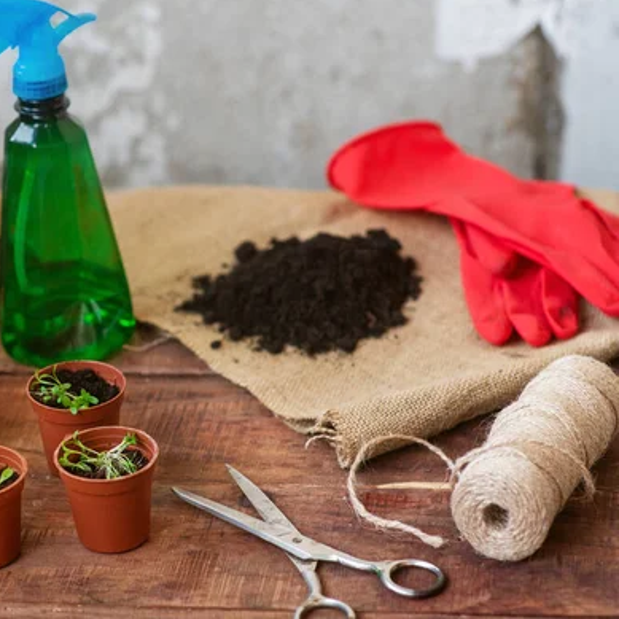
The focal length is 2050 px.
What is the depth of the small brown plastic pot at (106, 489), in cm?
108.1
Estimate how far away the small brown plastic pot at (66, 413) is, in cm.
114.4
